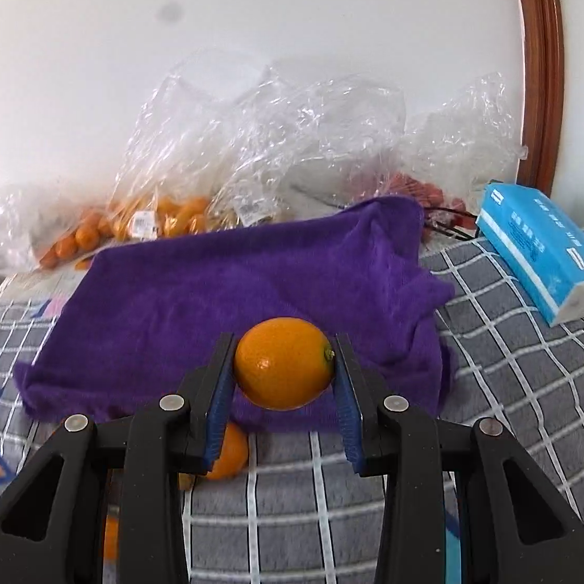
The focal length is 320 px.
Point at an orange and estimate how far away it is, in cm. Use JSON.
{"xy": [284, 368], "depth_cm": 9.4}
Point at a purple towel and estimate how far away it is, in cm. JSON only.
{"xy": [148, 311], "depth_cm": 30.7}
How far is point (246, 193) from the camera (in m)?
0.375
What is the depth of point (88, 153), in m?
0.454
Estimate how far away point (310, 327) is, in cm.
10.7
